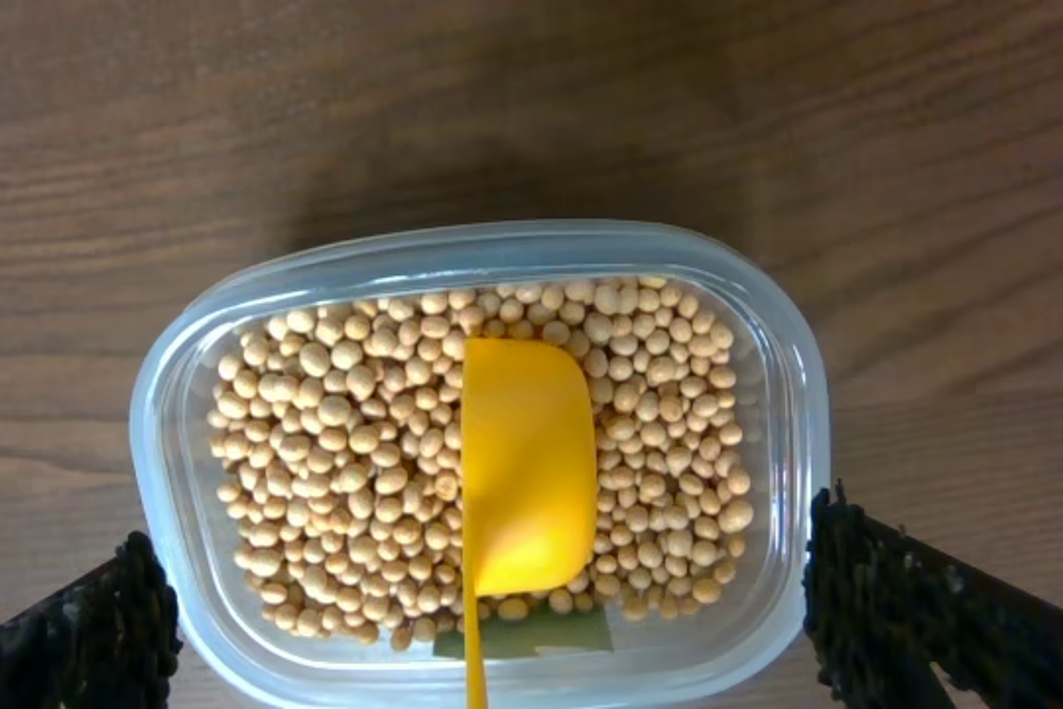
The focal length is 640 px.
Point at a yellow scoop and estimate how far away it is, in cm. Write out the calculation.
Pixel: (526, 463)
Edge pixels: (463, 522), (595, 522)
Apparent span = 595 - 463 = 132 px
Real span ~ 3.2 cm
Distance = focal length * real span / apparent span = 640 * 3.2 / 132 = 15.5 cm
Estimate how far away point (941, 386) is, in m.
0.21
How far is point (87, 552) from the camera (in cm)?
24.5
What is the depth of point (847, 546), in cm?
10.5
